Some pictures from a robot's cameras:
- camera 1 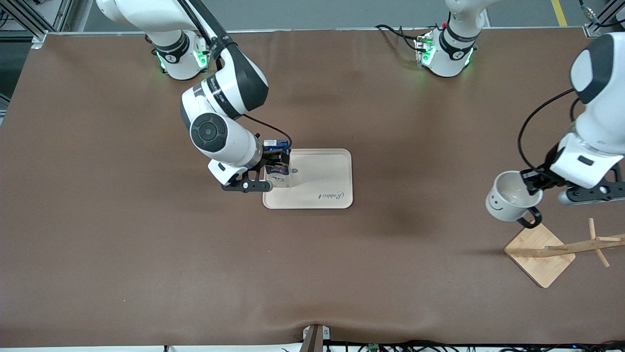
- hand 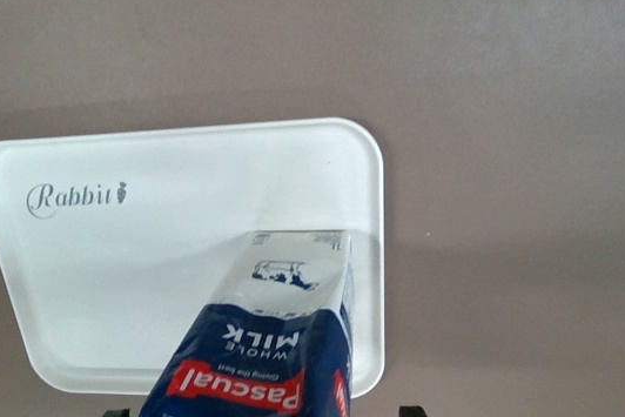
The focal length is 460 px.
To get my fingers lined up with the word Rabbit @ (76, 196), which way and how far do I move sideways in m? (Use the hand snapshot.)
left 0.152 m
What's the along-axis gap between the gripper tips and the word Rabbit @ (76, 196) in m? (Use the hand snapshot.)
0.188 m
